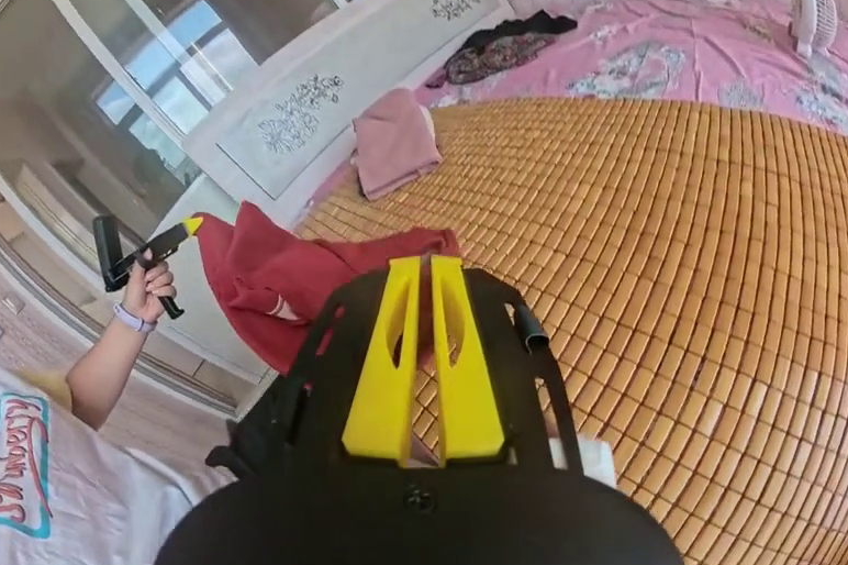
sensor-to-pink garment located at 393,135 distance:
85.0cm
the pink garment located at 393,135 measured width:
24.1cm
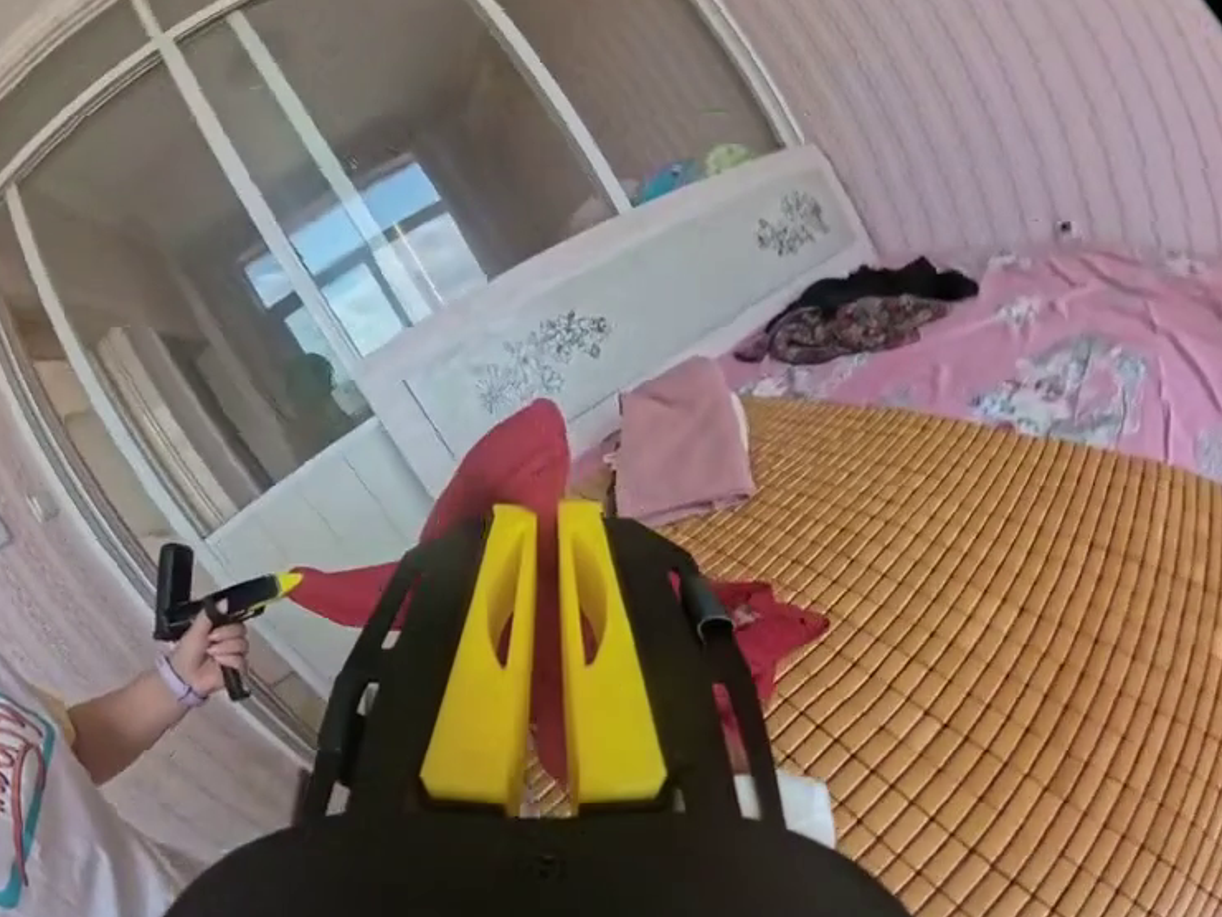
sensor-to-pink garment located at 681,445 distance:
79.9cm
